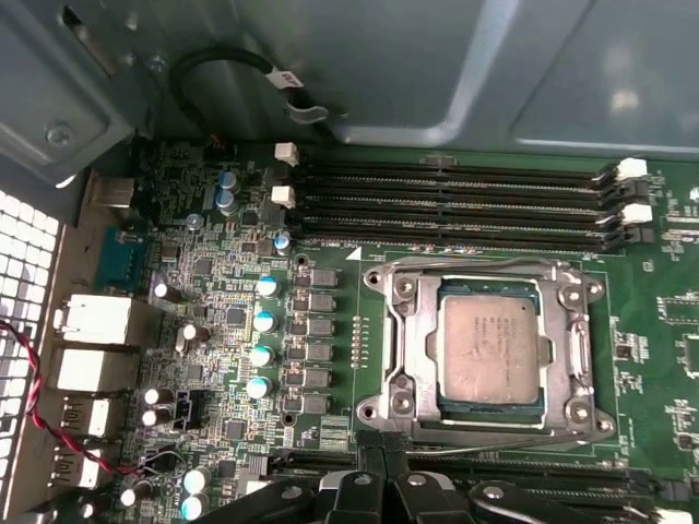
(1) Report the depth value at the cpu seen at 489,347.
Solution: approximately 17.2 centimetres
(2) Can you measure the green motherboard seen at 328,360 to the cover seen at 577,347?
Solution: approximately 10.1 centimetres
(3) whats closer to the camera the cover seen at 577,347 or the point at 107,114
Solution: the point at 107,114
